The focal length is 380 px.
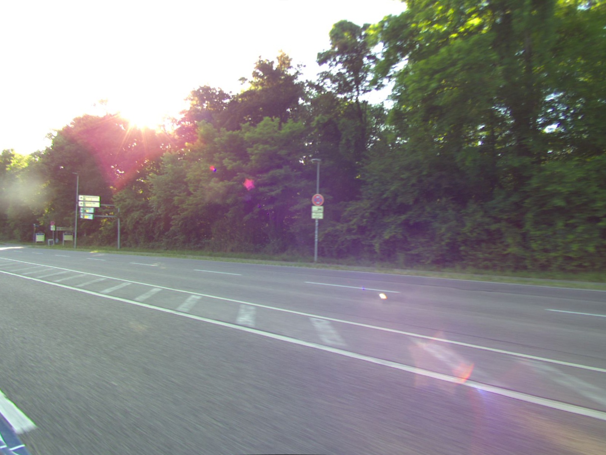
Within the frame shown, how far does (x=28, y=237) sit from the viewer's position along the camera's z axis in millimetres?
61277

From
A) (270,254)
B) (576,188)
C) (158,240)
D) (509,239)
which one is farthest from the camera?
(158,240)

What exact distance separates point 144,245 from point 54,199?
18.7 m

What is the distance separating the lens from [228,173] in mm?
25300

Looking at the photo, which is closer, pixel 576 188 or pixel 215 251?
pixel 576 188

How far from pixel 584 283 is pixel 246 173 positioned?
17137 millimetres

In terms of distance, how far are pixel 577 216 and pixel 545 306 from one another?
351 inches

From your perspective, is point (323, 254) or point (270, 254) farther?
point (270, 254)

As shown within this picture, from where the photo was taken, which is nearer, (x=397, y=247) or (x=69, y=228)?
(x=397, y=247)

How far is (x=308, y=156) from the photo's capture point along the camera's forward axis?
21.7m

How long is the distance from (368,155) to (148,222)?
21935mm

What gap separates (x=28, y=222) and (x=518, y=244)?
71760 millimetres

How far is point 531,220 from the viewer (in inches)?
575

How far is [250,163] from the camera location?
22489mm

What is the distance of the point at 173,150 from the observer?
3625 cm

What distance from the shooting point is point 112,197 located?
4025 centimetres

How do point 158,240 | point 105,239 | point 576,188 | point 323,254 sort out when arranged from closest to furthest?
1. point 576,188
2. point 323,254
3. point 158,240
4. point 105,239

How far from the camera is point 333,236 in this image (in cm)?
1992

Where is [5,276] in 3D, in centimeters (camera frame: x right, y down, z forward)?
(-1121, 180, 1376)

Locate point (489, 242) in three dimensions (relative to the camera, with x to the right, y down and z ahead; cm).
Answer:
(769, 62, 1596)

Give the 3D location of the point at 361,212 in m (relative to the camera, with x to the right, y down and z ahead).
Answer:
(2.90, -0.72, 18.84)

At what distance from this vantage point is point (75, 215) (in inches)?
1735

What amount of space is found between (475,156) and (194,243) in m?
21.9
